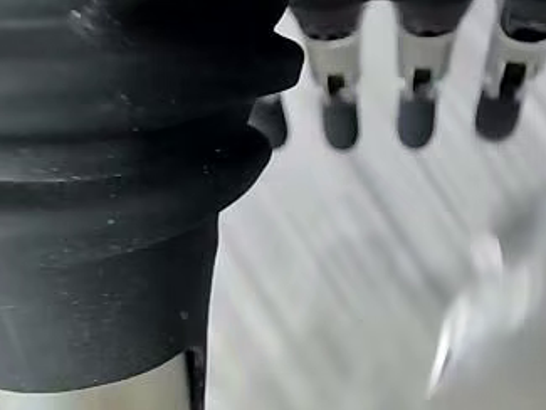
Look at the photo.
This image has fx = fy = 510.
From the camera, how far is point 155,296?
6.9 centimetres
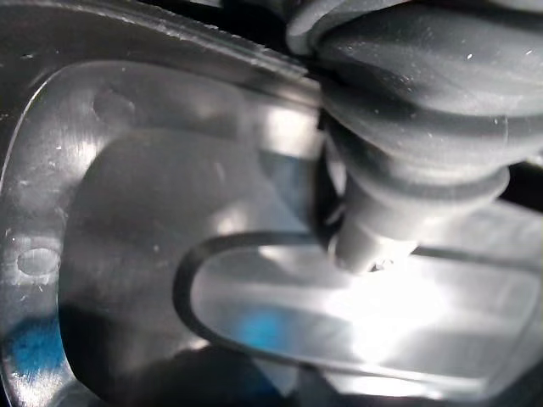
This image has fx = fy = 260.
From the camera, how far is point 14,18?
6.2 centimetres
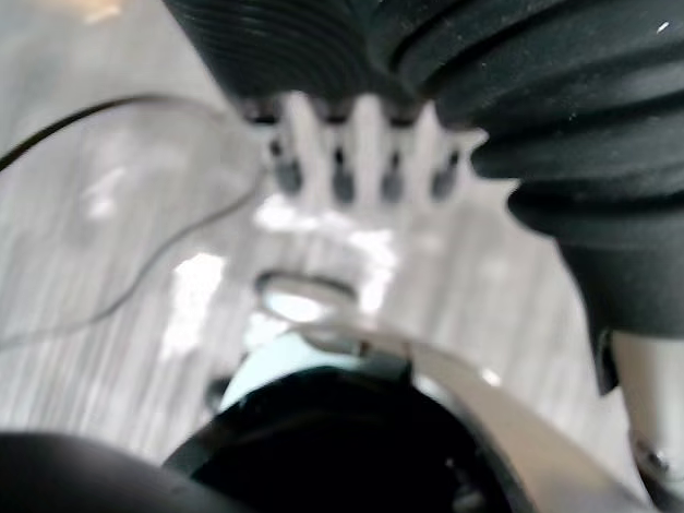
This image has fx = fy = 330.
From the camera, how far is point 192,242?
55.7 centimetres
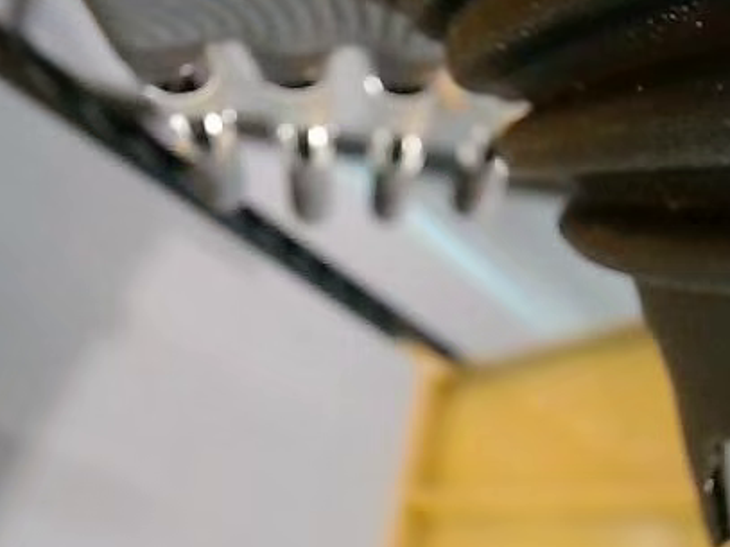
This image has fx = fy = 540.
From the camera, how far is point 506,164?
8.1 centimetres
